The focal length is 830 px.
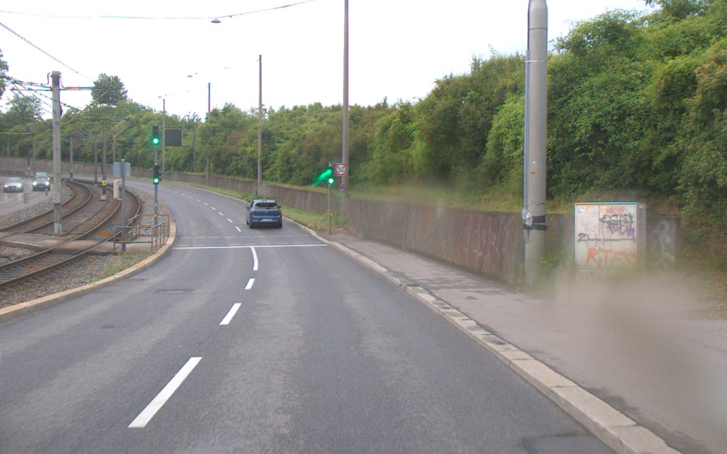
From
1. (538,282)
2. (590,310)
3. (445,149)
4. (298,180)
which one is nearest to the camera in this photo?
(590,310)

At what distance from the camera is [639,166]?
16.9 meters

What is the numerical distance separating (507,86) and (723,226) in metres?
10.7

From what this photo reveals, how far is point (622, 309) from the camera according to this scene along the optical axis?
11.9 meters

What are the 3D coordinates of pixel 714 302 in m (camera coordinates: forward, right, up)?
(11.96, 5.02, -1.03)

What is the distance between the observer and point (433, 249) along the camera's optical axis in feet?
81.4

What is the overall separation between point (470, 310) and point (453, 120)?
48.1 feet

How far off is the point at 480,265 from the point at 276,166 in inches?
2033

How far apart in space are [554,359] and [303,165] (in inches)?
2038

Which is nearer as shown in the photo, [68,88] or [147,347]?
[147,347]

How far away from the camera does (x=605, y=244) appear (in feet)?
47.8

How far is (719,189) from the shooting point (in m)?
15.7

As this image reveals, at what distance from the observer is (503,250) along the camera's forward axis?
1742 centimetres

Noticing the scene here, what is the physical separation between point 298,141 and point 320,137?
698 cm

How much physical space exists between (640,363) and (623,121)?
9724 mm

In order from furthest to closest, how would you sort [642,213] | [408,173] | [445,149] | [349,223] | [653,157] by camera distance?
[349,223]
[408,173]
[445,149]
[653,157]
[642,213]

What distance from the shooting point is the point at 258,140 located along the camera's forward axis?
7480 cm

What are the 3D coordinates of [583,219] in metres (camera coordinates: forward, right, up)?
(14.83, 3.91, 0.13)

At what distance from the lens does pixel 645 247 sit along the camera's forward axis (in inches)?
565

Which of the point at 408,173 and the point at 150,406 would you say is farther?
the point at 408,173

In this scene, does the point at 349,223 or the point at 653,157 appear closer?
the point at 653,157

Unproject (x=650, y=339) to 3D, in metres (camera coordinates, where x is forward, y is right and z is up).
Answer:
(9.06, 3.12, -1.17)

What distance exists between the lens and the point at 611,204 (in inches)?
570
